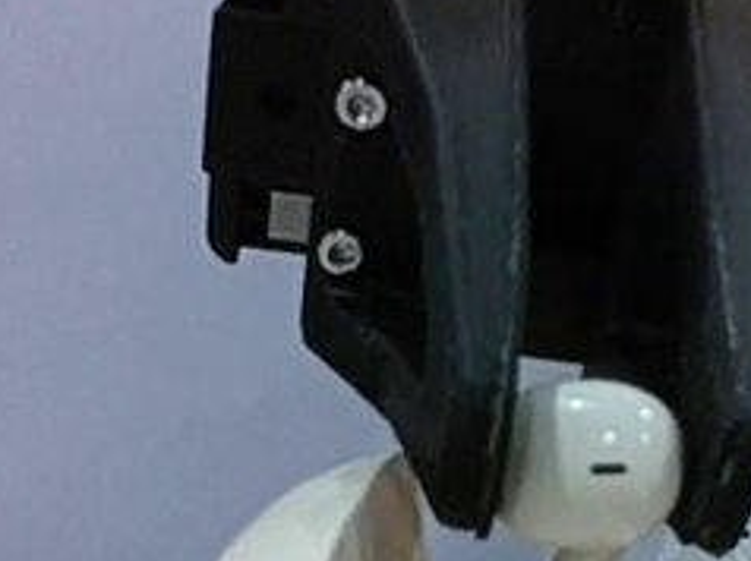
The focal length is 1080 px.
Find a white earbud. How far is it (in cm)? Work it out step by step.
Position in the image: (594, 449)
Edges: (500, 508), (649, 533)
Apparent size = √((649 - 500)² + (533 - 508)²) = 151 px
Real size ≈ 1.3 cm
Depth = focal length · real size / apparent size = 1080 · 1.3 / 151 = 9.3 cm
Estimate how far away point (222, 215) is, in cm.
16.3
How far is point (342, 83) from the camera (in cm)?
13.1
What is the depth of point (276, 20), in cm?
14.2
